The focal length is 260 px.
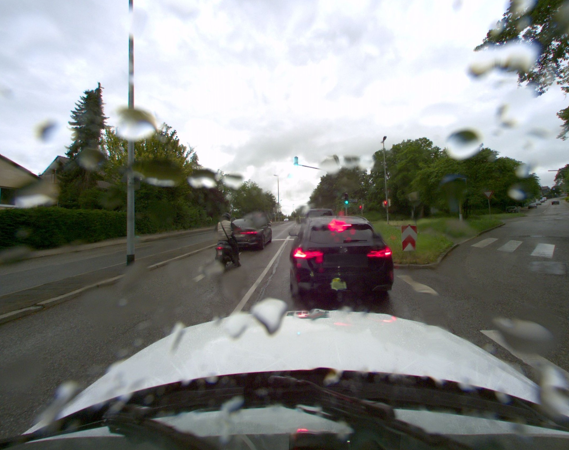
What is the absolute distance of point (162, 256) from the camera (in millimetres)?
10080

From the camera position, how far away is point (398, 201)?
4783 centimetres

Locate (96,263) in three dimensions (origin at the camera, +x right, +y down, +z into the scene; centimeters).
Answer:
(-679, 135, 1013)

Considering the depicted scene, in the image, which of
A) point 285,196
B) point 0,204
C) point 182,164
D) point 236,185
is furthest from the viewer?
point 236,185

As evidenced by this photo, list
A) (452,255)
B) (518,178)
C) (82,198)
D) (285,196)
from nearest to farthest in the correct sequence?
1. (452,255)
2. (82,198)
3. (285,196)
4. (518,178)

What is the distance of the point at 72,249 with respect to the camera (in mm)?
15881

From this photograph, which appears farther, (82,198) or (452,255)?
(82,198)

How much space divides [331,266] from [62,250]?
1687cm

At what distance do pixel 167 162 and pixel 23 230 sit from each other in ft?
45.9

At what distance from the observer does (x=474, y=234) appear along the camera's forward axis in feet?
44.1

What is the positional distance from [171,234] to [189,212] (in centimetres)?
871

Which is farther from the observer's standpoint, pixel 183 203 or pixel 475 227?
pixel 183 203

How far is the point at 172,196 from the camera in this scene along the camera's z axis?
29907mm

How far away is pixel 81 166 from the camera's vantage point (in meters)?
27.0

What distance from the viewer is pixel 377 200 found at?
1872 inches

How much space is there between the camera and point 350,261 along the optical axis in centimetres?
421

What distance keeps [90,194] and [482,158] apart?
3284 centimetres

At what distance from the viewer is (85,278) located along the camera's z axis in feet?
22.5

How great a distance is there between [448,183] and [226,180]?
206 feet

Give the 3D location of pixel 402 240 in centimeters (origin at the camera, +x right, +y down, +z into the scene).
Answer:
(351, 45, 739)

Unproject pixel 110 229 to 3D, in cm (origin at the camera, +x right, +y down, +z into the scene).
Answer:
(-1280, 30, 2047)

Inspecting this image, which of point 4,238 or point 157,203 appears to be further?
point 157,203

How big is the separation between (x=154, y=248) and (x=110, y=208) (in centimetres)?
1232
